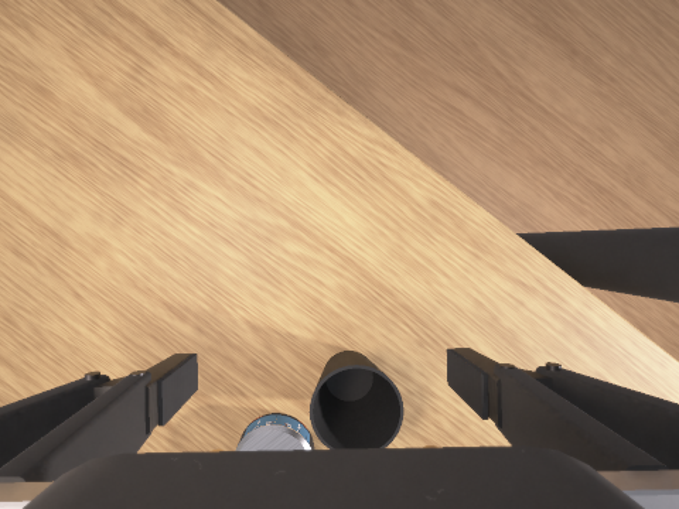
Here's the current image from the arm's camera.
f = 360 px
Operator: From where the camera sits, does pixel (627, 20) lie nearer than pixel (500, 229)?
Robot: Nope
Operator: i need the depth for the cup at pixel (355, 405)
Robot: ~39.4 centimetres
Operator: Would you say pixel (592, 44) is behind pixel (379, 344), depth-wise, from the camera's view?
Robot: Yep
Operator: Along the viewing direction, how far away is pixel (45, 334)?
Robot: ~38.5 centimetres
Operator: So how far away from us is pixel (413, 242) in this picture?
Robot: ~40.4 centimetres
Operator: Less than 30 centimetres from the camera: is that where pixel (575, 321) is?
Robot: Nope
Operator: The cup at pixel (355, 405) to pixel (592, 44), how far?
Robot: ~133.1 centimetres
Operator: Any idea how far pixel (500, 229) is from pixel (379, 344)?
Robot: ~18.4 centimetres
